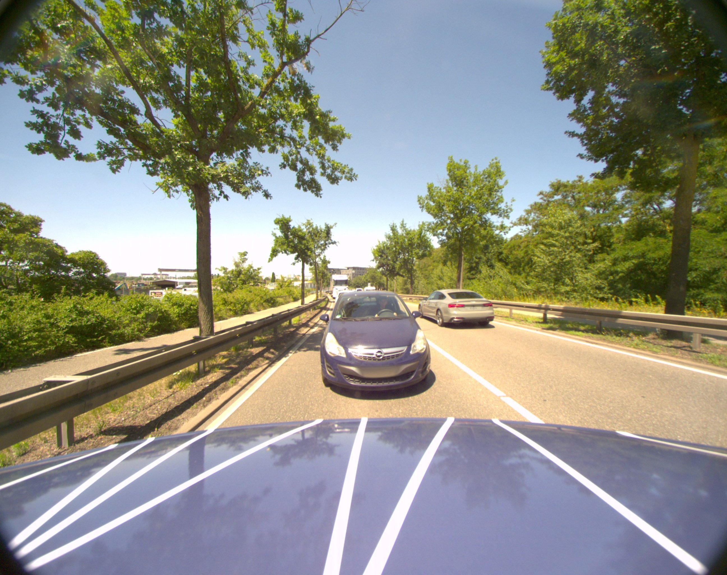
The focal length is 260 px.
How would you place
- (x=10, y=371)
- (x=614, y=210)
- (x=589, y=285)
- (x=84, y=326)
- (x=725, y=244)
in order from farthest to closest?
(x=614, y=210) > (x=589, y=285) > (x=725, y=244) > (x=84, y=326) > (x=10, y=371)

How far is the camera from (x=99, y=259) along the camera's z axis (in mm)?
12206

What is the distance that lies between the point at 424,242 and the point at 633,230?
52.4ft

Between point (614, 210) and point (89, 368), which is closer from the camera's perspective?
point (89, 368)

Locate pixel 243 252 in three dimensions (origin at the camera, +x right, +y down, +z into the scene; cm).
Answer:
(-1081, -333, 2265)

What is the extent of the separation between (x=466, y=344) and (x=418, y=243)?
2218 cm

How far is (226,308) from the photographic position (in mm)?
13097

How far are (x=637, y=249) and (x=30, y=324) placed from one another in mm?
25754

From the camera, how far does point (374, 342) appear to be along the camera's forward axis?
369cm

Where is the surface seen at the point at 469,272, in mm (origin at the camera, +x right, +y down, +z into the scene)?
(15012, -2518, 36600)

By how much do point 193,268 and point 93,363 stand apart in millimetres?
3095

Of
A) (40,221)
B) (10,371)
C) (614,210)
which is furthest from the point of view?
(614,210)

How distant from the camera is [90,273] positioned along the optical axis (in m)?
12.1

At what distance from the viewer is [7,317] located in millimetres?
4785

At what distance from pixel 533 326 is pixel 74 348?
43.5 feet

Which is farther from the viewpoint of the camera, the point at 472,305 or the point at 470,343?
the point at 472,305

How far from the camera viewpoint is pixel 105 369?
5.08 metres

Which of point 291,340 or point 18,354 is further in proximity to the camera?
point 291,340

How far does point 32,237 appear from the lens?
32.5 ft

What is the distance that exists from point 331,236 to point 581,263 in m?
24.2

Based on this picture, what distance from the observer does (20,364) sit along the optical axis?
15.6 feet

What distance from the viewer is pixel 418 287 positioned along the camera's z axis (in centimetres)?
4685

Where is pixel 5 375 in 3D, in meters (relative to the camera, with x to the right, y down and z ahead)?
(-6.37, 1.50, 4.52)
